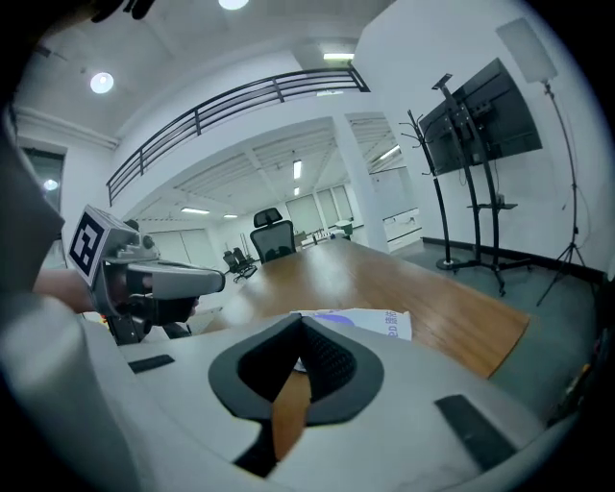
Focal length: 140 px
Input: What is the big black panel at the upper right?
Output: It's a large screen mounted on a stand.
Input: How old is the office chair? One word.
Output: Unknown
Input: From this vantage point, how far off is the point at (376, 325)?
Output: Approximately 0.18 metres
Input: distance from camera to the surface at (193, 246)?
Output: Approximately 5.30 metres
Input: Give the depth of the surface at (403, 173) relative to the camera.
Output: Approximately 2.35 metres
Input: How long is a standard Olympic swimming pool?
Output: An Olympic swimming pool is 50 metres long.
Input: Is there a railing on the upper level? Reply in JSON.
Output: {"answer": "yes"}
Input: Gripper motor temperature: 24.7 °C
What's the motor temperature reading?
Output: 24.7 °C
Input: What's the depth of the surface at (191, 163) in this frame?
Output: Approximately 1.74 metres
